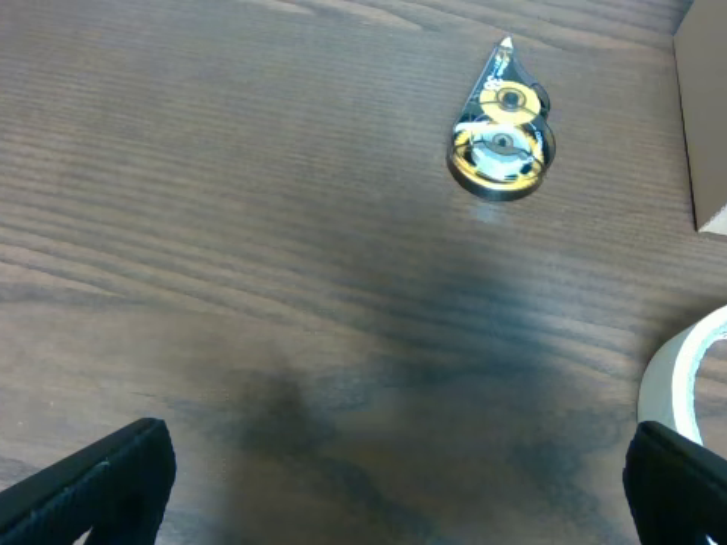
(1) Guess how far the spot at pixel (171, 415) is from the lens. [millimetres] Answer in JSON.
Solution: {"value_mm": 175}
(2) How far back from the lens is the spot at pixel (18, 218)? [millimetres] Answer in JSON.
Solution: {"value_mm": 214}
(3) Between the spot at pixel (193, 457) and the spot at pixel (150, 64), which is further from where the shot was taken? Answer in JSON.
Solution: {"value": "spot at pixel (150, 64)"}
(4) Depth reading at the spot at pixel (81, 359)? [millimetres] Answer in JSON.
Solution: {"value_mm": 185}
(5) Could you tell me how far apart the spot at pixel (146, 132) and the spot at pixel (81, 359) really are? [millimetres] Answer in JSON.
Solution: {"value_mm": 108}
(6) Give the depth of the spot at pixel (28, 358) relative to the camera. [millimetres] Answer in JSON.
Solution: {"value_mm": 186}
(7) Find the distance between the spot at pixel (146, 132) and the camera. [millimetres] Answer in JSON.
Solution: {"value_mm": 234}
